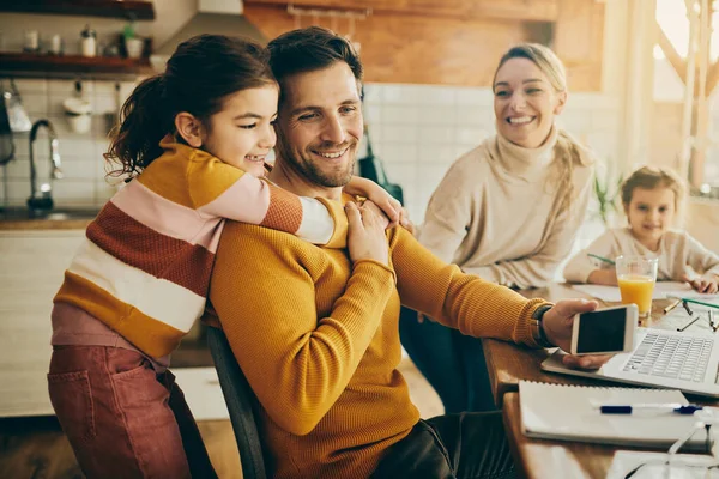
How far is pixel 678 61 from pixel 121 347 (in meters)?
3.30

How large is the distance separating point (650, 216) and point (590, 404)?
4.85 feet

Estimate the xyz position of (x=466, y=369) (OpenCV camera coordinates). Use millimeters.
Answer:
(310, 376, 1948)

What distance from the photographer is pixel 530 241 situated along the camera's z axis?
6.66ft

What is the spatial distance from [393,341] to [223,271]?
0.36m

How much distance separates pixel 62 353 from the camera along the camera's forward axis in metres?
1.16

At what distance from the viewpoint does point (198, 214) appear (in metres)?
1.12

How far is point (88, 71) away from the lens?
342 cm

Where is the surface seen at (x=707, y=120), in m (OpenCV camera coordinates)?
(1.65, -0.56, 3.19)

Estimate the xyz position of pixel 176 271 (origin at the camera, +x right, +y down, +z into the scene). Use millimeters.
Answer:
(-299, 52, 1102)

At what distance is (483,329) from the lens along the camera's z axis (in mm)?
1319

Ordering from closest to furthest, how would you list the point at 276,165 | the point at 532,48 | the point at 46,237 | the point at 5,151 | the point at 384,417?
the point at 384,417, the point at 276,165, the point at 532,48, the point at 46,237, the point at 5,151

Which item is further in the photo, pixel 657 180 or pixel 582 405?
pixel 657 180

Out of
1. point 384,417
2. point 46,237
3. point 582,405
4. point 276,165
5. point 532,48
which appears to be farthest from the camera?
point 46,237

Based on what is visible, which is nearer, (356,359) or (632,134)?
(356,359)

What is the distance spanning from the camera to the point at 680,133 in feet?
12.0

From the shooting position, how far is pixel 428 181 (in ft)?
12.5

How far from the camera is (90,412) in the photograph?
3.68 feet

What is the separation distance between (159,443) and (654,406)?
0.79 m

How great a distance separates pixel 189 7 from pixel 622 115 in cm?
246

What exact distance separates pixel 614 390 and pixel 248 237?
0.61m

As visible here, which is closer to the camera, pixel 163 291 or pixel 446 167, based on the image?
pixel 163 291

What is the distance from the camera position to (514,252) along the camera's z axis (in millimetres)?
2039
